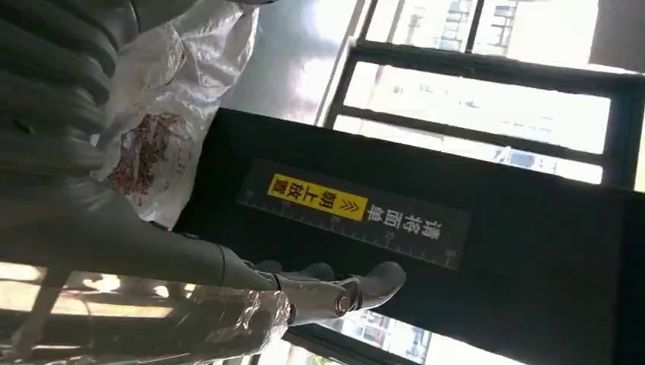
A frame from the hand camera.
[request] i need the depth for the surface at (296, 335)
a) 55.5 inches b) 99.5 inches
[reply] b
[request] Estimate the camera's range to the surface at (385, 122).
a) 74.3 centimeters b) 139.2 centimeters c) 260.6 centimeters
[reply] c
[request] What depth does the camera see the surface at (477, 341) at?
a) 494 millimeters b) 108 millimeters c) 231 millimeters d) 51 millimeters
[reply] c
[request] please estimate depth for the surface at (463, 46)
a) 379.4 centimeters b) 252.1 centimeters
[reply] b
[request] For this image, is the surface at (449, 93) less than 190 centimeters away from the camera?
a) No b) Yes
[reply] a
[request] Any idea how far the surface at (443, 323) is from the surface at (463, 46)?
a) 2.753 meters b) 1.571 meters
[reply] a
